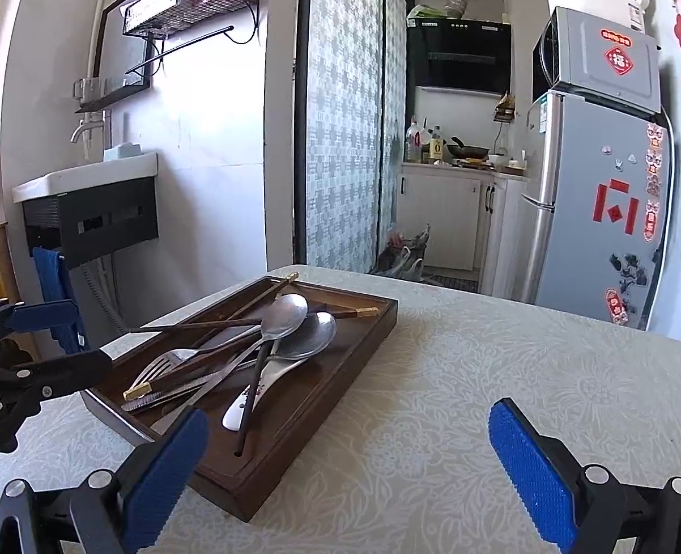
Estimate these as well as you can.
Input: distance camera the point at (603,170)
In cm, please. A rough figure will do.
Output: 68 cm
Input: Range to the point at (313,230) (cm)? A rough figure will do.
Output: 118 cm
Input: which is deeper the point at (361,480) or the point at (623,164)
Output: the point at (623,164)
